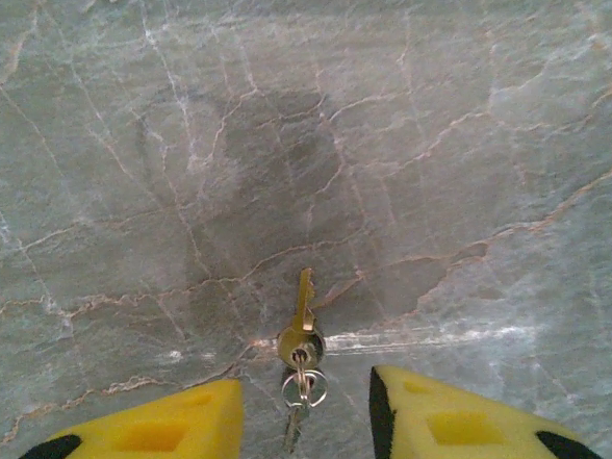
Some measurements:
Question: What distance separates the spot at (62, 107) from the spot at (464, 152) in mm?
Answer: The segment joining the spot at (62, 107) and the spot at (464, 152) has a length of 105 millimetres.

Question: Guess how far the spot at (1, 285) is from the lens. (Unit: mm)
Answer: The camera is separated from the spot at (1, 285) by 111 millimetres.

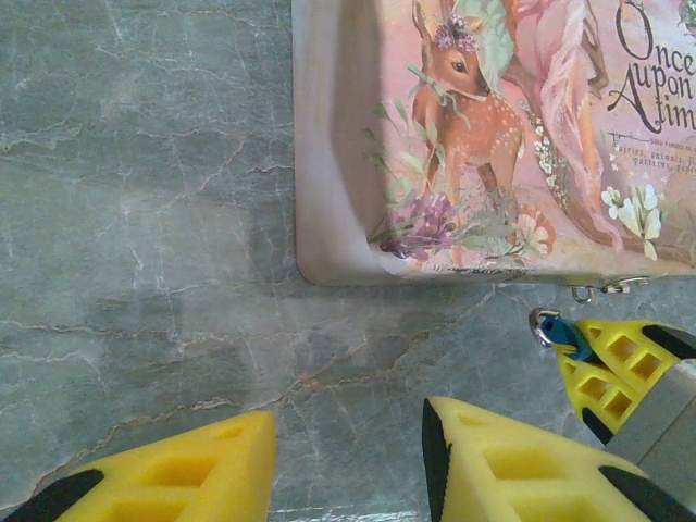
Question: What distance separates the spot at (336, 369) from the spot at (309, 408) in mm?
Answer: The segment joining the spot at (336, 369) and the spot at (309, 408) has a length of 21 millimetres.

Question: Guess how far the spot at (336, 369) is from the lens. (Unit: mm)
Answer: The camera is separated from the spot at (336, 369) by 200 millimetres.

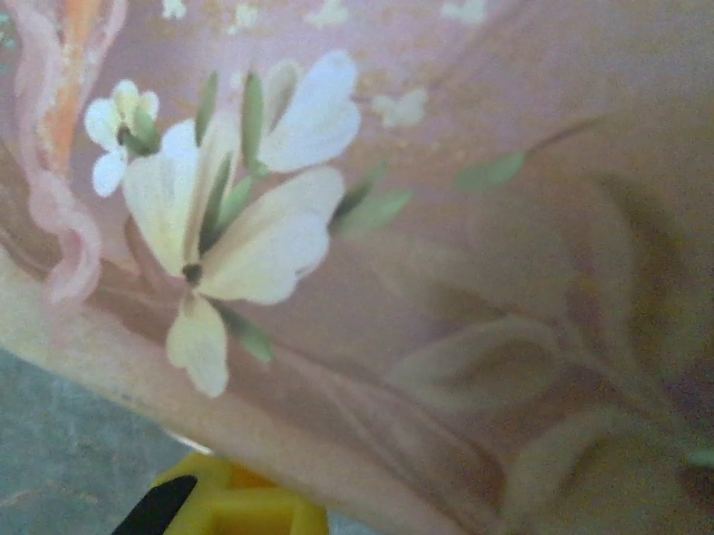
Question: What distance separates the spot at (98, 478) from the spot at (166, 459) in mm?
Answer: The segment joining the spot at (98, 478) and the spot at (166, 459) has a length of 48 millimetres.

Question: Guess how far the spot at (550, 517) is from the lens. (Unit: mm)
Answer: The camera is separated from the spot at (550, 517) by 54 millimetres.

